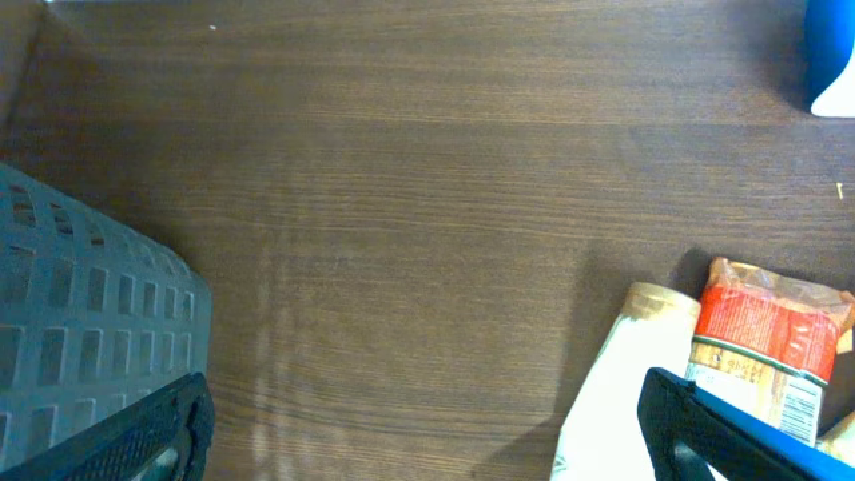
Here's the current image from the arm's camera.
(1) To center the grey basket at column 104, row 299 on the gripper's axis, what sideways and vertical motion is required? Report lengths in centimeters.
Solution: left by 18.7cm, down by 6.7cm
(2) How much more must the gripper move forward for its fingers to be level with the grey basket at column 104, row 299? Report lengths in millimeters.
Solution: about 137mm
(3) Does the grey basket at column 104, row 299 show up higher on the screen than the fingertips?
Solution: yes
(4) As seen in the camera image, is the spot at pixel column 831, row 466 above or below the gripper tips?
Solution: below
